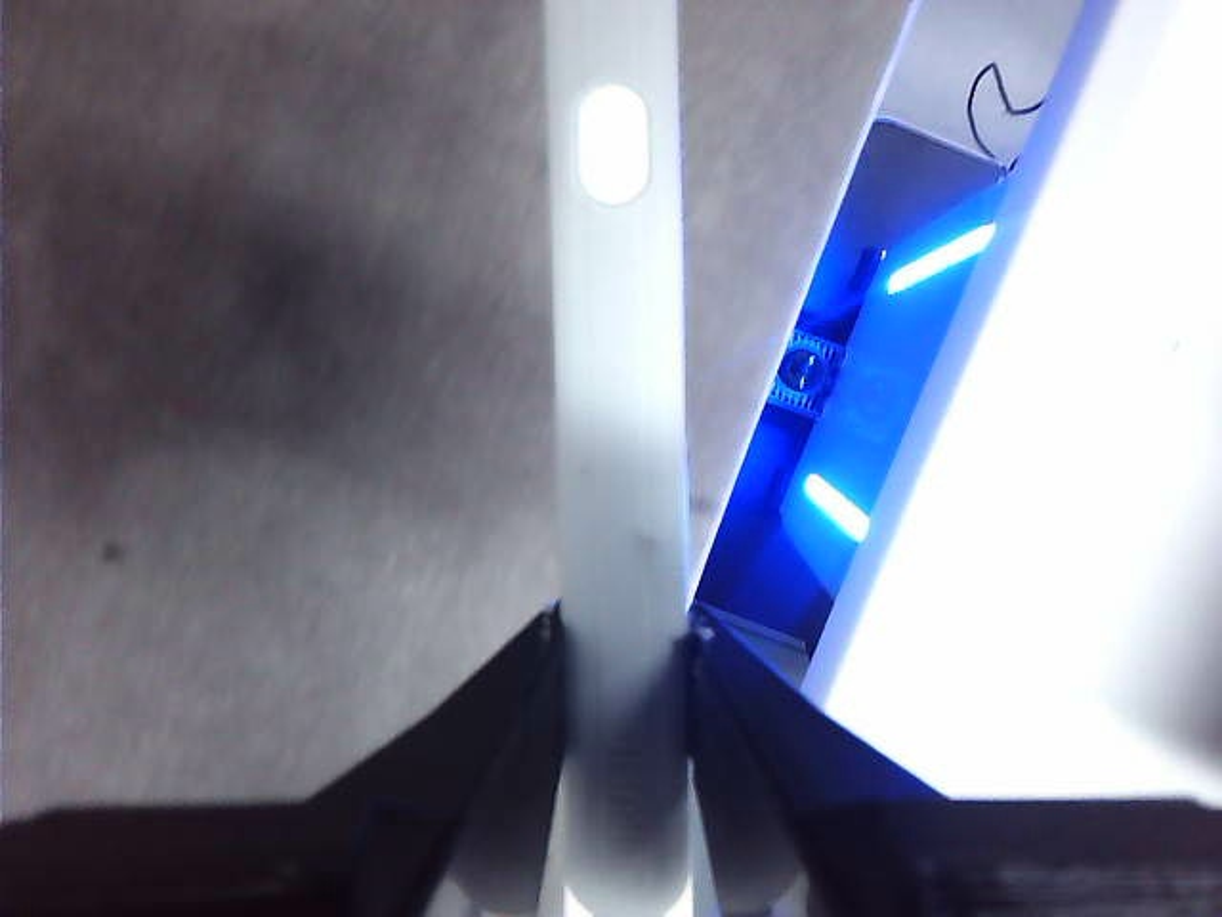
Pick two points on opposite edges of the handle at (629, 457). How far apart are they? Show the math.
Physical size ~ 1.7 cm
Edges: (559, 459), (687, 456)
Size in pixels = sqrt((687 - 559)**2 + (459 - 456)**2) = 128 px
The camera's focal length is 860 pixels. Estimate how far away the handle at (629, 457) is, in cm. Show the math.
Depth = focal length * physical size / size in pixels = 860 * 1.7 / 128 = 11.4 cm
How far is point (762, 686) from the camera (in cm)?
10.2
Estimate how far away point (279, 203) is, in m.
0.229
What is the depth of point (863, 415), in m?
0.749
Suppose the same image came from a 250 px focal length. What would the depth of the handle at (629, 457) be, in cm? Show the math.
Depth = focal length * physical size / size in pixels = 250 * 1.7 / 128 = 3.3 cm
